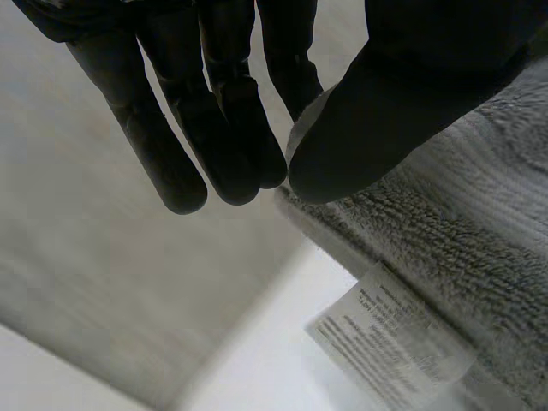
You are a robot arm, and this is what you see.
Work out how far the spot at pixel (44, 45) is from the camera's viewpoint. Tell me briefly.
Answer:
Roughly 49.4 centimetres.
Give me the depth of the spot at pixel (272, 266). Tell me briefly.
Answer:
Roughly 63.8 centimetres.
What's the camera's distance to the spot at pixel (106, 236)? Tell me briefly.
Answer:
About 55.1 centimetres from the camera.
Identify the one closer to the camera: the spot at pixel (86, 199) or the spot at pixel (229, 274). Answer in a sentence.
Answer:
The spot at pixel (86, 199) is in front.
